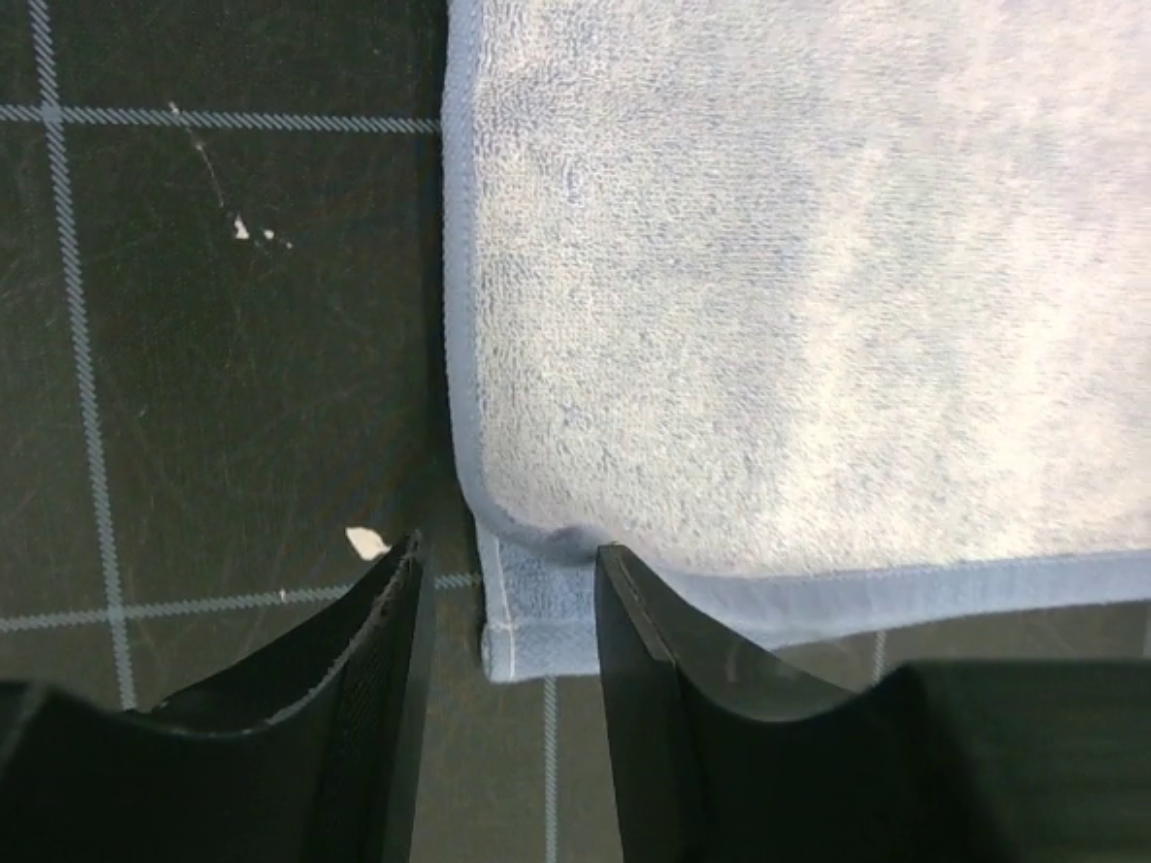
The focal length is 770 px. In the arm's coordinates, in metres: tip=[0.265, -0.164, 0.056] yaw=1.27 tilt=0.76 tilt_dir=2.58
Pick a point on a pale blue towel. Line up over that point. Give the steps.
Pale blue towel: pixel (783, 291)
Going straight down, the gripper lands at: (479, 522)
Error right in the picture ≈ 0.082 m
Error up in the picture ≈ 0.057 m
Picture right, in the arm's axes = (cos(yaw), sin(yaw)) = (cos(1.27), sin(1.27)) = (0.296, 0.955)
Picture up, in the arm's axes = (-sin(yaw), cos(yaw)) = (-0.955, 0.296)
Move = error right * picture right + error up * picture up = 0.082 * (0.296, 0.955) + 0.057 * (-0.955, 0.296) = (-0.030, 0.095) m
Goal = tip + move = (0.265, -0.164) + (-0.030, 0.095) = (0.235, -0.069) m
Length of the move = sqrt((-0.030)^2 + 0.095^2) = 0.100 m
Lined up before moving (within 0.02 m)? 0.100 >= 0.02, so no
